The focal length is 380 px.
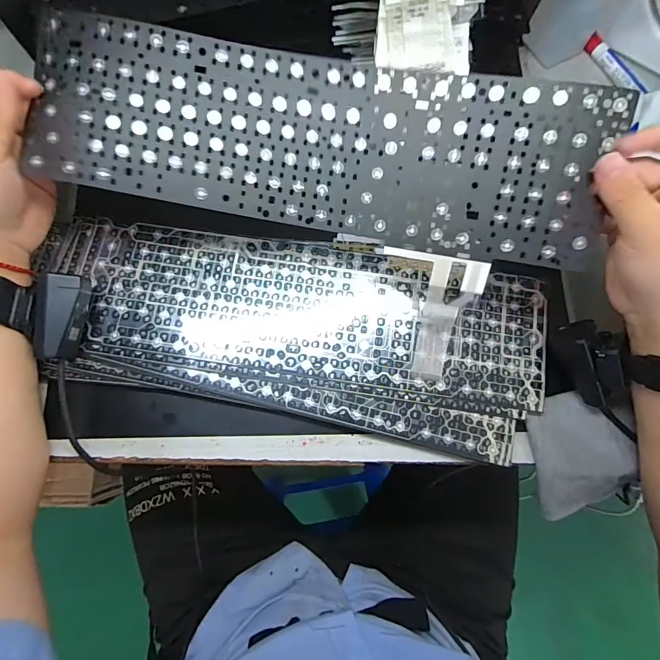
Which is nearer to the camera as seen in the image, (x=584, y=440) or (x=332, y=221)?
(x=332, y=221)

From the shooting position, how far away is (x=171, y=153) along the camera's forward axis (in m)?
0.289

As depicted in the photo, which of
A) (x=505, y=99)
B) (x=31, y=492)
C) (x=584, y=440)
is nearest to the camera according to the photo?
(x=505, y=99)

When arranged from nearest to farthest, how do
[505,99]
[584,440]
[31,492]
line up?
[505,99], [31,492], [584,440]

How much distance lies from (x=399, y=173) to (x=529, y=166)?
0.091 m

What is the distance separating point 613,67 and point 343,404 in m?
0.481

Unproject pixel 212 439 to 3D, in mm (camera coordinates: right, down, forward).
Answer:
(-103, 97, 332)

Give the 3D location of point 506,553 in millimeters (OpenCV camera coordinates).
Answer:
(259, 327, 555)

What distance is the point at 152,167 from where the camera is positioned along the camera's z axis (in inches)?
11.38

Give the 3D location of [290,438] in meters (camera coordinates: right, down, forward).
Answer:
(-0.035, 0.095, 0.331)

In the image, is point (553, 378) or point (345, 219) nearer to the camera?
point (345, 219)

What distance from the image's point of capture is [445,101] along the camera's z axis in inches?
10.78

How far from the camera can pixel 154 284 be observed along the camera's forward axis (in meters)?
0.346

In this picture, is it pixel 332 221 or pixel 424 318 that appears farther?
pixel 424 318

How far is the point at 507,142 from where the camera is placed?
0.881 feet

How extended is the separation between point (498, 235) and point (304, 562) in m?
0.448

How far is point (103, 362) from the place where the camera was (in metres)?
0.333

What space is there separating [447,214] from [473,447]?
193 mm

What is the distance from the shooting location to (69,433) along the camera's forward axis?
31.3 centimetres

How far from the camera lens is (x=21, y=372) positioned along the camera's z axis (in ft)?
0.982

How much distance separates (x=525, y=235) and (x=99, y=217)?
1.232 feet

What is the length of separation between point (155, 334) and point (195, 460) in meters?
0.115

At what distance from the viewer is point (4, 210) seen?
28.3 cm
